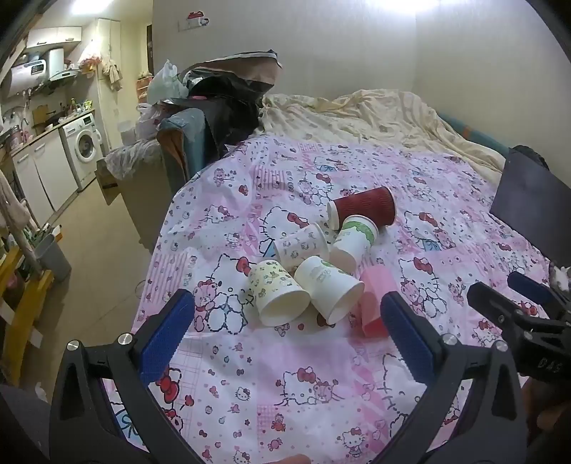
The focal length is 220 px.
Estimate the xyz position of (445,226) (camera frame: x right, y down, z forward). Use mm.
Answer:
(401, -6, 450)

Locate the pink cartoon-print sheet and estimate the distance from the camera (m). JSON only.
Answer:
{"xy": [286, 375], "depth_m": 0.225}

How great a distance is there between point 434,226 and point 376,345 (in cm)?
34.9

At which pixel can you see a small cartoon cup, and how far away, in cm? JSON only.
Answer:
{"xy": [303, 246], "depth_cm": 32.4}

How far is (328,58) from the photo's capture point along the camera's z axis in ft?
4.179

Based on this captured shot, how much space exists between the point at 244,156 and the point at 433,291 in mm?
549

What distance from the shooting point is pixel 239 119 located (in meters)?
1.023

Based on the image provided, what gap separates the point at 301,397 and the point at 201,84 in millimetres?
1248

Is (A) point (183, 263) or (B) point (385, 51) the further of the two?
(B) point (385, 51)

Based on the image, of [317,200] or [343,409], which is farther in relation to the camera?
[317,200]

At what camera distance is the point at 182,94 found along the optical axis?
886 mm

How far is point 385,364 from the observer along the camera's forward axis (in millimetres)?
233

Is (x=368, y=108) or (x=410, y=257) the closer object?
(x=410, y=257)

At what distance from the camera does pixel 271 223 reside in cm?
43.4

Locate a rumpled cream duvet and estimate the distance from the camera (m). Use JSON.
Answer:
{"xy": [375, 114], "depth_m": 1.218}

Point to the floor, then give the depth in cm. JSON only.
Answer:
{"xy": [100, 257], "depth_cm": 100.0}

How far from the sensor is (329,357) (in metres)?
0.248

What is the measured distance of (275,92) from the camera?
1.422m

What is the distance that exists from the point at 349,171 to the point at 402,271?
1.205ft

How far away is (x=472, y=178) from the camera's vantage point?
68.8 cm

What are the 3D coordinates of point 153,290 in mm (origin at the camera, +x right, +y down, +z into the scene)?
(-225, 104, 312)

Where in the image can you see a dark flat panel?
(528, 207)

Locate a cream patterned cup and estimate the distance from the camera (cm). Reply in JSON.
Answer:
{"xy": [275, 296], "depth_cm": 24.8}
